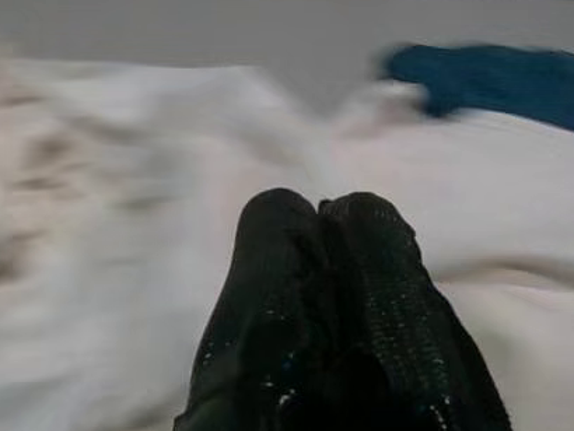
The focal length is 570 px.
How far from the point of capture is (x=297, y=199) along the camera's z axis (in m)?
0.092

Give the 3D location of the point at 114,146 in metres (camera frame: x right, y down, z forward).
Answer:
(-0.082, -0.033, 0.262)

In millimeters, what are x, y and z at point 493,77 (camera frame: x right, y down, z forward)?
(154, -103, 412)

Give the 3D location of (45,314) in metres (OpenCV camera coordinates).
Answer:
(-0.079, 0.032, 0.184)

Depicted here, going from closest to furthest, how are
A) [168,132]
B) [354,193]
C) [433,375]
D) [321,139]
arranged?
[433,375] → [354,193] → [321,139] → [168,132]

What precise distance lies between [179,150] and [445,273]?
9.8cm

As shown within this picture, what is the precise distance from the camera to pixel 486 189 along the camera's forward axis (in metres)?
0.177

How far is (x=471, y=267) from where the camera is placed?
0.516 ft

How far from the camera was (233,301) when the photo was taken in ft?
0.227

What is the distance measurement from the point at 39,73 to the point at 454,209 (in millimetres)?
236

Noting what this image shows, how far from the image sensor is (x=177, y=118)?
240 millimetres

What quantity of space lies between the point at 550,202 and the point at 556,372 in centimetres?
5.5

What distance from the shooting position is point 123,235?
212 mm

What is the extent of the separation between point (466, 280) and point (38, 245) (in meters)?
0.160

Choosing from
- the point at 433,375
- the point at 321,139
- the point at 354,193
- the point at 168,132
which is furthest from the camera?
the point at 168,132

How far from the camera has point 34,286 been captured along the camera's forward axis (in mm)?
198

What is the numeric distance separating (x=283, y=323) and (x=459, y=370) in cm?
2.0

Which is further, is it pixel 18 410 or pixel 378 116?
pixel 378 116

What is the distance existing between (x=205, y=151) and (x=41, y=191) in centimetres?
11.5

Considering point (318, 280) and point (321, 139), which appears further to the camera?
point (321, 139)

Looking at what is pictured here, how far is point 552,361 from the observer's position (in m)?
0.138

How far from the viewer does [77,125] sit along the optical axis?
0.879 feet

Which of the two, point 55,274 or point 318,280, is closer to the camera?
point 318,280
